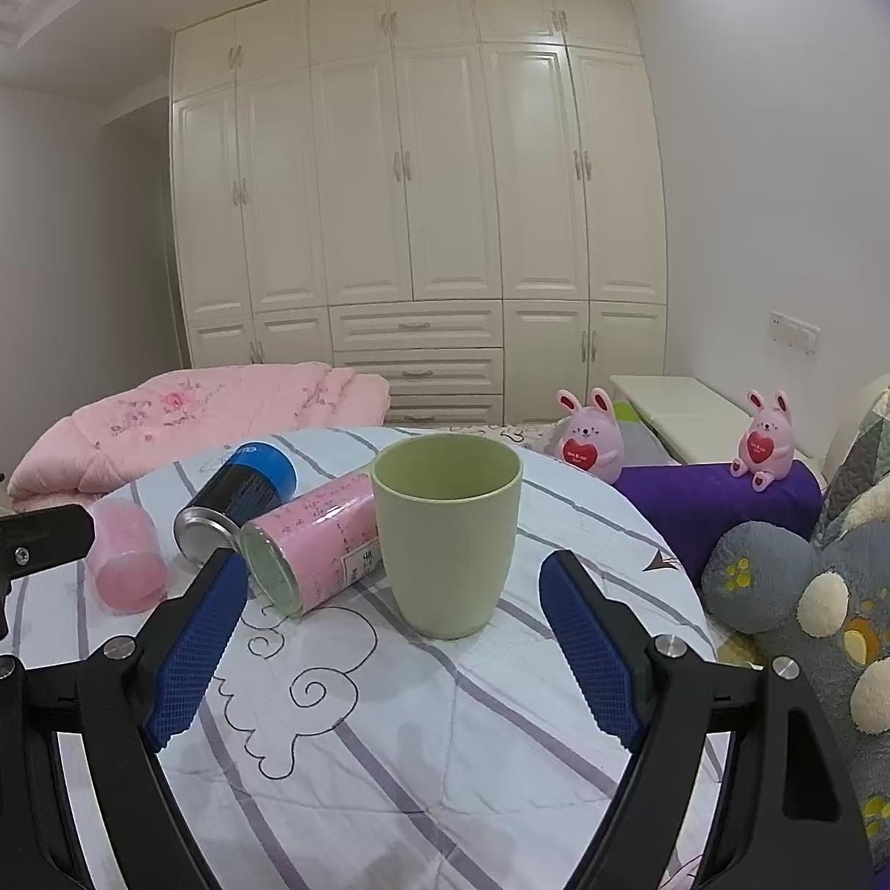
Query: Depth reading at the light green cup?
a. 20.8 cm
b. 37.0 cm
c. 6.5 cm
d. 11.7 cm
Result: a
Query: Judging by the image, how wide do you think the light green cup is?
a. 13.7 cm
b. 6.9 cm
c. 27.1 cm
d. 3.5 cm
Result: b
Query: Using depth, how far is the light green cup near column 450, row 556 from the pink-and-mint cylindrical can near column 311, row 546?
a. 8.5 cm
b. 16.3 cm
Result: a
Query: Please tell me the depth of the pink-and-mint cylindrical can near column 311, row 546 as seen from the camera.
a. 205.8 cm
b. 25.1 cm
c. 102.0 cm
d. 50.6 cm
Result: b
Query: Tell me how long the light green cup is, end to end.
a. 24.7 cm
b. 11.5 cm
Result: b
